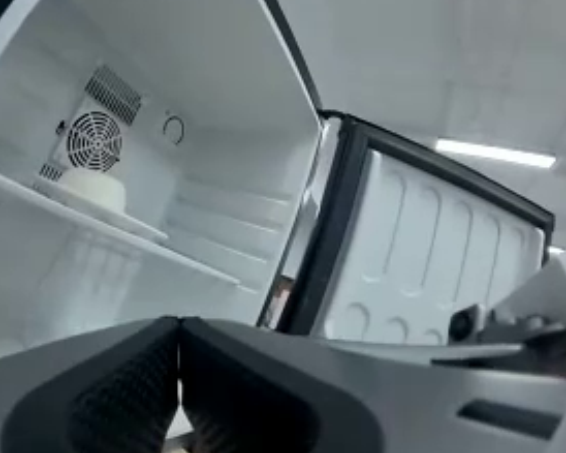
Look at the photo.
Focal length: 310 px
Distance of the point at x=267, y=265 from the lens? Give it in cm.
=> Its depth is about 40.5 cm.
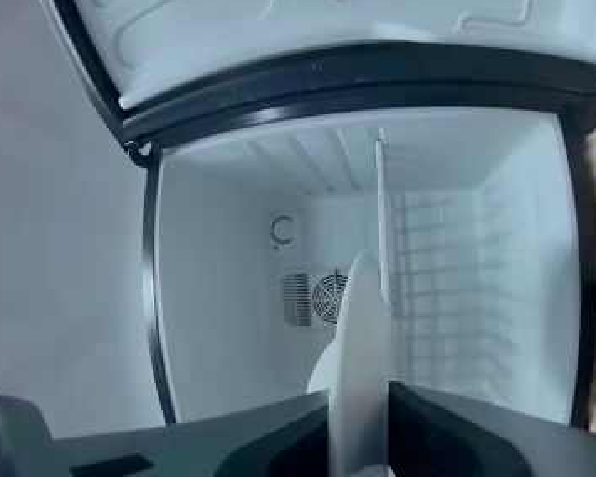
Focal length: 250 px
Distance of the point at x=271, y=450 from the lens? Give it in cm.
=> Its depth is about 5.3 cm.
